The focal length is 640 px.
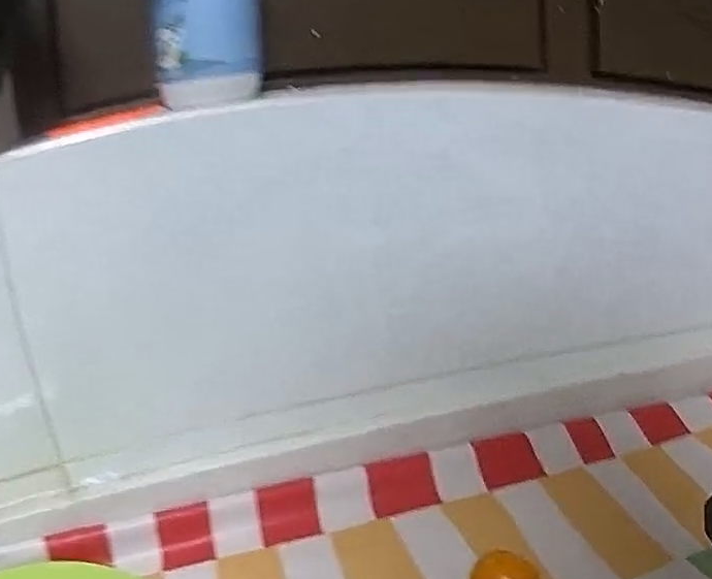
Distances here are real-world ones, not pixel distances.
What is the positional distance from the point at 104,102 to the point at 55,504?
9.71 inches

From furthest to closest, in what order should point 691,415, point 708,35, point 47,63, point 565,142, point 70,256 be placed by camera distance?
point 708,35, point 691,415, point 565,142, point 47,63, point 70,256

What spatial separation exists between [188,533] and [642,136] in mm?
399

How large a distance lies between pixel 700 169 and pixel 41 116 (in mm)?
456

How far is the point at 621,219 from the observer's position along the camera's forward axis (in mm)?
422

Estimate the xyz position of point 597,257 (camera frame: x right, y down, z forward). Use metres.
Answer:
(0.167, -0.028, 0.425)

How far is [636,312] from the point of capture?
0.45 m

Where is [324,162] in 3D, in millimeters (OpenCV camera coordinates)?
(-18, -72, 354)

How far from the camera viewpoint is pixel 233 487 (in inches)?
14.34

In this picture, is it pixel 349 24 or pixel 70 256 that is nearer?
pixel 70 256

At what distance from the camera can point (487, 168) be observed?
1.258ft

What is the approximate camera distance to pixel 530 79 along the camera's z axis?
44.9 cm

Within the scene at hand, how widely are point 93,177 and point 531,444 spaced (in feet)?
1.06

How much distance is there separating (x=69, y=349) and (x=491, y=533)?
0.27 meters

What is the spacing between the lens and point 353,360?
39.0cm

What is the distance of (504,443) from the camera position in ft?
1.34

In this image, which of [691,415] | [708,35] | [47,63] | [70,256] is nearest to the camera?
[70,256]

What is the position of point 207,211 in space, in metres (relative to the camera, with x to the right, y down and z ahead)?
(-0.080, -0.045, 0.341)

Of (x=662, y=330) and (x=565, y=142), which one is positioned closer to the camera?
(x=565, y=142)

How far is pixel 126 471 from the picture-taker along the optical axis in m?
0.36

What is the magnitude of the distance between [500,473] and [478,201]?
175mm

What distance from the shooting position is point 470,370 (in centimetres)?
41.7

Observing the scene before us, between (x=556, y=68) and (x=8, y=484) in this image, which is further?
(x=556, y=68)
